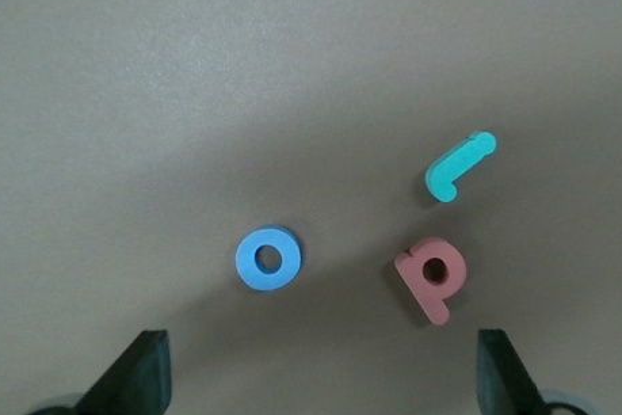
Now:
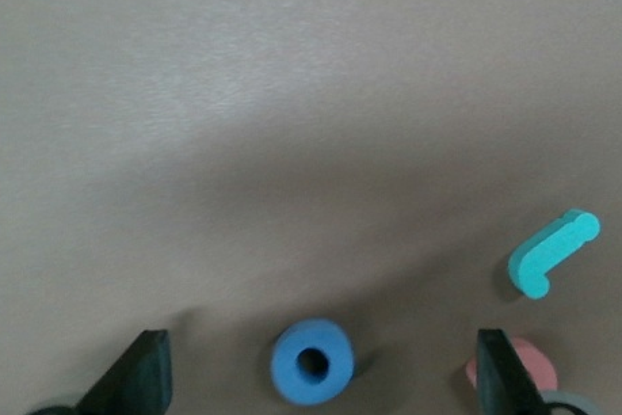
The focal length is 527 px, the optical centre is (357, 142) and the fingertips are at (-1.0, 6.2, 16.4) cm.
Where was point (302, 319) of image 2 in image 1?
[259, 225]
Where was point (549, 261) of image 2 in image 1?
[456, 171]
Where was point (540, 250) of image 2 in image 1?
[448, 163]
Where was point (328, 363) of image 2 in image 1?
[280, 257]
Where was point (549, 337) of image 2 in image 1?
[459, 233]
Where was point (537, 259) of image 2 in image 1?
[446, 171]
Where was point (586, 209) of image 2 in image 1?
[485, 129]
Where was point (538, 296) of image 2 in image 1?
[448, 200]
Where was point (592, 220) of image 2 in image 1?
[490, 138]
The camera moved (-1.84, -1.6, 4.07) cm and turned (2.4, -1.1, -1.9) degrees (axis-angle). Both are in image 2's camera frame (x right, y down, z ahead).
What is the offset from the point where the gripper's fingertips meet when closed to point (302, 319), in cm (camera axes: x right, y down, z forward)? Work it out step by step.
Match in image 1: (259, 225)
Lens distortion: small
With the camera's turn undone = (259, 225) rotated by (-2.4, 1.1, 1.9) degrees = (266, 244)
Shift in y = 244 - 319 = -75 px
Pixels from centre = 244 - 142 = 102 px
Depth = (focal length * move down - pixels from centre * move ahead) / shift = (527 * (-1.6) - 102 * 4.07) / (-75) = (-843.2 - 415.14) / (-75) = -1258.34 / (-75) = 16.8 cm
Right of the camera = (x - centre x) * depth / focal length = (302 - 357) * 16.8 / 527 = -1.8 cm
Down from the camera = (y - centre y) * depth / focal length = (319 - 142) * 16.8 / 527 = 5.6 cm
From the fingertips = (right, down, depth) - fingertips = (-1.8, 5.6, 16.8) - (-1.0, 6.2, 16.4) = (-0.8, -0.6, 0.4) cm
Between the fingers? yes
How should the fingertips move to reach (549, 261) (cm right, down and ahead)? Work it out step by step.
Match in image 1: (456, 171)
Lens distortion: small
With the camera's turn undone = (456, 171) rotated by (-2.4, 1.1, 1.9) degrees = (465, 197)
Shift in x = 465 - 549 = -84 px
Pixels from centre = 465 - 357 = 108 px
Depth = (focal length * move right - pixels from centre * move ahead) / shift = (527 * (-1.84) - 108 * 4.07) / (-84) = (-969.68 - 439.56) / (-84) = -1409.24 / (-84) = 16.8 cm
Right of the camera = (x - centre x) * depth / focal length = (549 - 357) * 16.8 / 527 = 6.1 cm
Down from the camera = (y - centre y) * depth / focal length = (261 - 142) * 16.8 / 527 = 3.8 cm
From the fingertips = (right, down, depth) - fingertips = (6.1, 3.8, 16.8) - (-1.0, 6.2, 16.4) = (7.1, -2.4, 0.4) cm
Between the fingers? no
